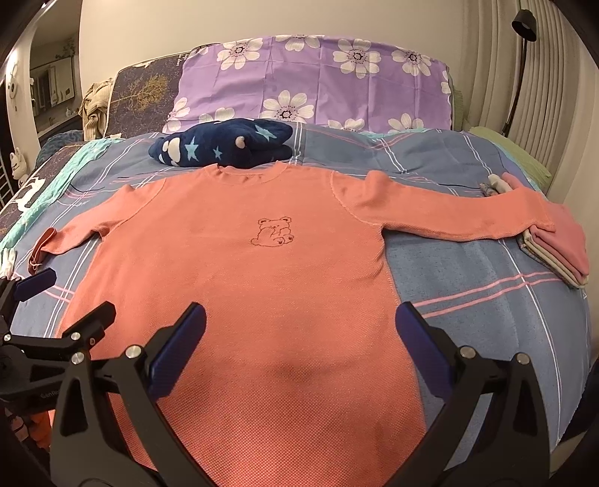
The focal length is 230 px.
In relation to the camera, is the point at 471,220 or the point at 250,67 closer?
the point at 471,220

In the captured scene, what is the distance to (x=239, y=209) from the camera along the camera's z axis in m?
0.31

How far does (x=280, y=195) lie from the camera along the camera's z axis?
336mm

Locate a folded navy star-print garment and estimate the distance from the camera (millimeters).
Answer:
(221, 146), 405 millimeters

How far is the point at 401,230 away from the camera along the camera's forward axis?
0.854ft

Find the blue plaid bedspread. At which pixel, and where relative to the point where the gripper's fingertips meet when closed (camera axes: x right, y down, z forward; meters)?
[467, 277], offset (0.195, 0.010, 0.085)

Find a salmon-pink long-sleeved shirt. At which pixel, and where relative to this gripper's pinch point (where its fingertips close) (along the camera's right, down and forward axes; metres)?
(261,270), offset (-0.039, -0.004, 0.100)

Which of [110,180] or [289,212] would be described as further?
[110,180]

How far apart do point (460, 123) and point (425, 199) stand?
1.14 metres

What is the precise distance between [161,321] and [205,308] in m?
0.05

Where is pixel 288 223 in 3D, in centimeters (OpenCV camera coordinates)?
(-1.4, -1.8, 28.7)

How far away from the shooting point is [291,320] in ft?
0.62

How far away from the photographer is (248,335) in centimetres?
17.5

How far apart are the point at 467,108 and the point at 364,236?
147.6 centimetres

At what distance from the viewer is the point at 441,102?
35.01 inches

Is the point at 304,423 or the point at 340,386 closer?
the point at 304,423

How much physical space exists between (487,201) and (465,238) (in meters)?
0.13

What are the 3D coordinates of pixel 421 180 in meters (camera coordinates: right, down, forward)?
(0.259, -0.121, 0.433)

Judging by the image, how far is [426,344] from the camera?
75 millimetres

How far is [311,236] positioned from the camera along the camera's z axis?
0.879 feet
